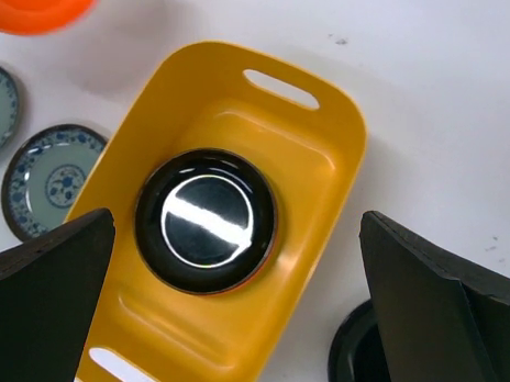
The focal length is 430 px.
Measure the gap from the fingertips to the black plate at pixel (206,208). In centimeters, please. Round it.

29 cm in a straight line.

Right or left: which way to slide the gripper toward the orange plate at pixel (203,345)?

Should be left.

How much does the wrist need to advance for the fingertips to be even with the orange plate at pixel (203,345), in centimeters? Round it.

6 cm more.

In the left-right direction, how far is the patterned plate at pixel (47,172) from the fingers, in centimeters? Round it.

Roughly 24 cm to the left.

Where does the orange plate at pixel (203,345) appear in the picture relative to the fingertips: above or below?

The orange plate at pixel (203,345) appears below the fingertips in the picture.

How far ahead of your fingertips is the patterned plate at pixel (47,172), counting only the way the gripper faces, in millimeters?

Something like 242 mm.

